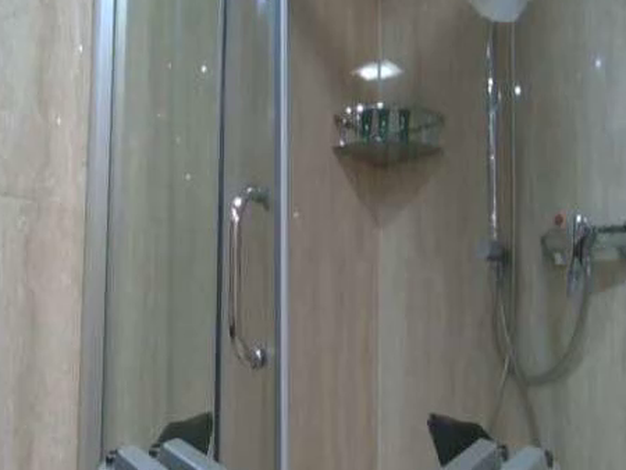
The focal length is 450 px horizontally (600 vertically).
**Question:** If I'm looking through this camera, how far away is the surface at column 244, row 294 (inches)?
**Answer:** The distance from the camera to the surface at column 244, row 294 is 19.5 inches.

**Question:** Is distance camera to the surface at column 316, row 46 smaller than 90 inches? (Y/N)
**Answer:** Y

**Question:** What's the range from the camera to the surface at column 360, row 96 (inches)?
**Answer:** The range from the camera to the surface at column 360, row 96 is 53.4 inches.

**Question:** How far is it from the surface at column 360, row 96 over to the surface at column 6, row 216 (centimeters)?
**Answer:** Between the surface at column 360, row 96 and the surface at column 6, row 216, the distance is 95.0 centimeters.

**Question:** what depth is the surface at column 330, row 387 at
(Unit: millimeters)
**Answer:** Seen from the camera, the surface at column 330, row 387 lies at a depth of 1200 millimeters.

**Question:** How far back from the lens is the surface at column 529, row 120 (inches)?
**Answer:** The estimated depth of the surface at column 529, row 120 from the camera is 43.5 inches.

